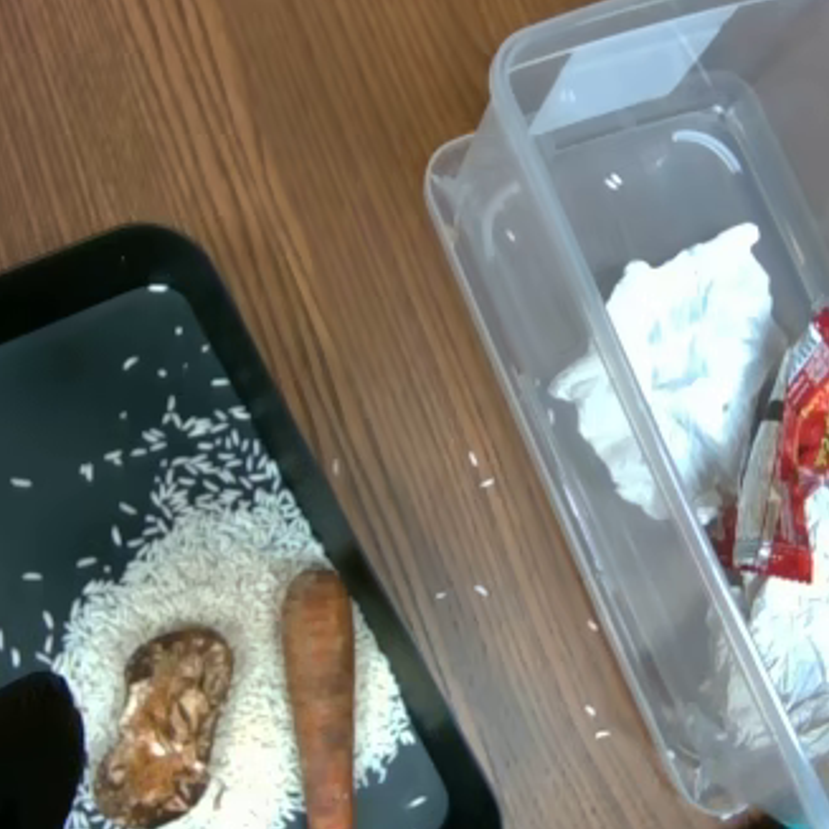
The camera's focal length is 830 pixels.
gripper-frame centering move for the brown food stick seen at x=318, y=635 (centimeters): 5.7 to the left; 12.4 down
